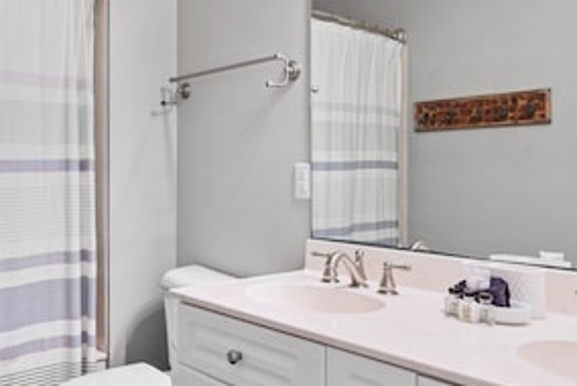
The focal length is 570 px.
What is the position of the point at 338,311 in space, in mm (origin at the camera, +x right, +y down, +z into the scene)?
(124, 332, 1652)

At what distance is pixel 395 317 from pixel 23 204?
139cm

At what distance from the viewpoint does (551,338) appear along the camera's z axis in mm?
1236

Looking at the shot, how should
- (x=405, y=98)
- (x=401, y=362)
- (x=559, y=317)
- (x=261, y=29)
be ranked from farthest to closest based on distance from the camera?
(x=261, y=29)
(x=405, y=98)
(x=559, y=317)
(x=401, y=362)

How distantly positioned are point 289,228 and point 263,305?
0.60m

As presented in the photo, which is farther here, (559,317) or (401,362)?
(559,317)

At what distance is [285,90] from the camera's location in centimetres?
199

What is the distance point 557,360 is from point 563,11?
788 millimetres

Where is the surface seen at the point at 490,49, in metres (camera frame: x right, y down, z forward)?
(0.50, -0.37, 1.55)

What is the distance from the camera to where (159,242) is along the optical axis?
2379 mm

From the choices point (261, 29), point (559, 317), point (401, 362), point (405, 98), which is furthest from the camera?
point (261, 29)

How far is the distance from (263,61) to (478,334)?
1183 mm

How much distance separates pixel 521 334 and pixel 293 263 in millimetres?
872

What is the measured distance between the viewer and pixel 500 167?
1542mm

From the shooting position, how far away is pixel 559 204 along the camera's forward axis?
4.76 feet

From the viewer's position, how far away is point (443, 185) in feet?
5.39

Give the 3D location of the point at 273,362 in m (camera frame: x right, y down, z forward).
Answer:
(-0.05, 0.38, 1.29)

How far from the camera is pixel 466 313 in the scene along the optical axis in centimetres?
135

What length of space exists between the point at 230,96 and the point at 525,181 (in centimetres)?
109

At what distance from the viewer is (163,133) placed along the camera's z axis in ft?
7.80

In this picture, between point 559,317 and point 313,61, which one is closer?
point 559,317

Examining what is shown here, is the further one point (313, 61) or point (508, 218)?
point (313, 61)

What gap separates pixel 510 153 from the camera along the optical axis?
153 centimetres
